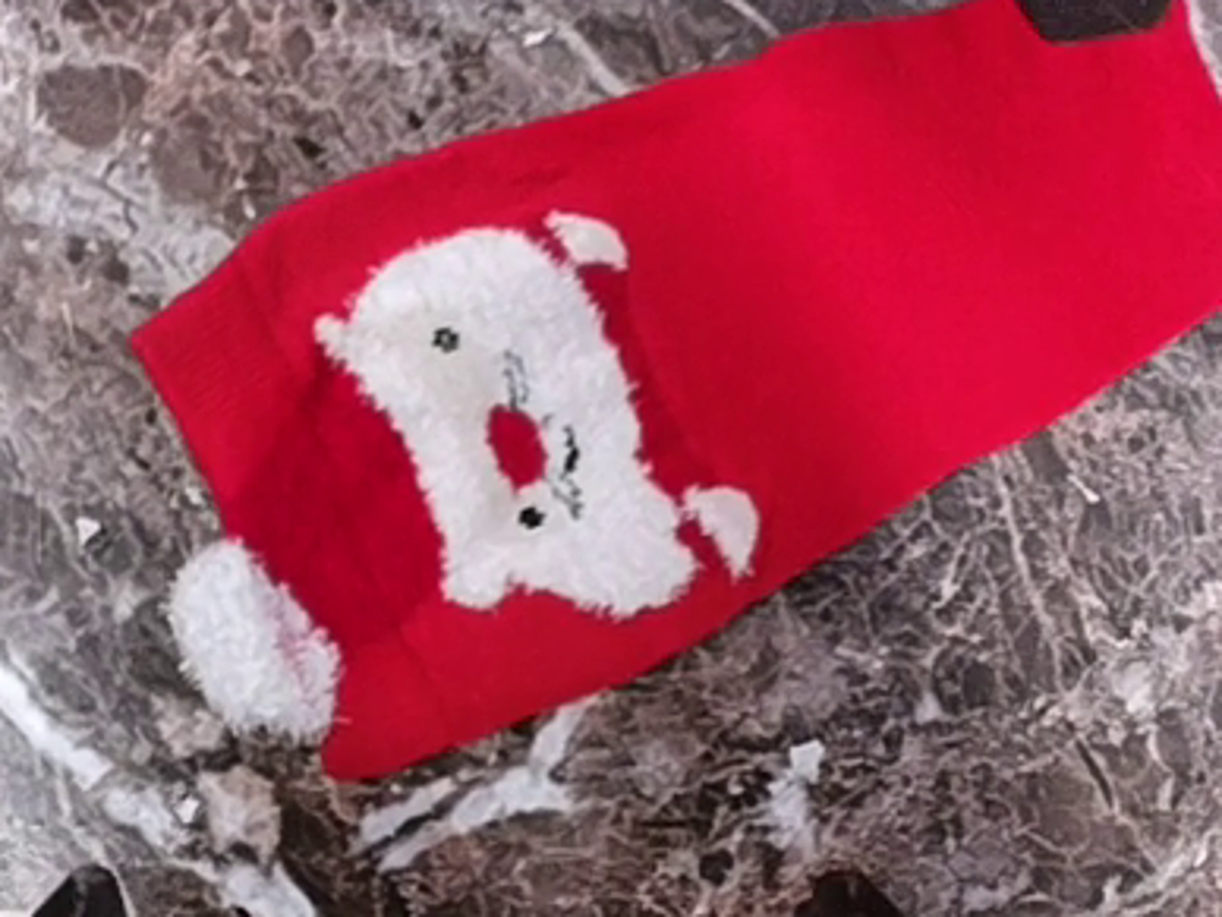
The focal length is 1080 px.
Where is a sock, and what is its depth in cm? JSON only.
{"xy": [543, 392], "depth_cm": 15.5}
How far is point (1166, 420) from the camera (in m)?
0.185
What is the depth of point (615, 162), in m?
0.155
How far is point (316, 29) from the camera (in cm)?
15.9
